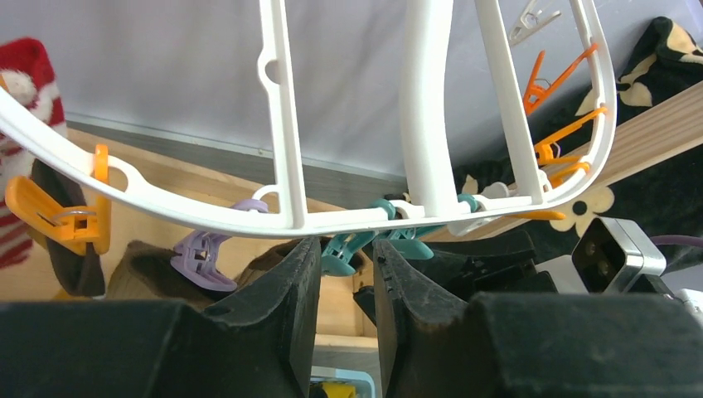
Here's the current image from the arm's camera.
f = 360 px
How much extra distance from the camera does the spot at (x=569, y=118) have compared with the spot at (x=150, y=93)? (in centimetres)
about 18.2 cm
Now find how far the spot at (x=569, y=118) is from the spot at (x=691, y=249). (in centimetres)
about 29.7 cm
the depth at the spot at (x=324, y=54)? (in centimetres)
about 51.4 cm
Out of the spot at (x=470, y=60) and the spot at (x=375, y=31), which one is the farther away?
the spot at (x=470, y=60)
